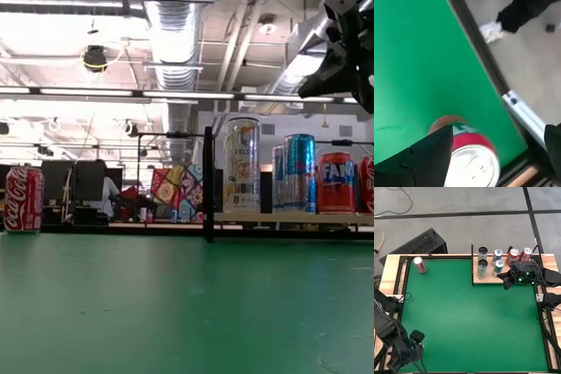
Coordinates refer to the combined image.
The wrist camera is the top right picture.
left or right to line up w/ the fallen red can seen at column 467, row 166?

left

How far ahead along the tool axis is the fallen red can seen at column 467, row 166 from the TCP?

around 5 centimeters

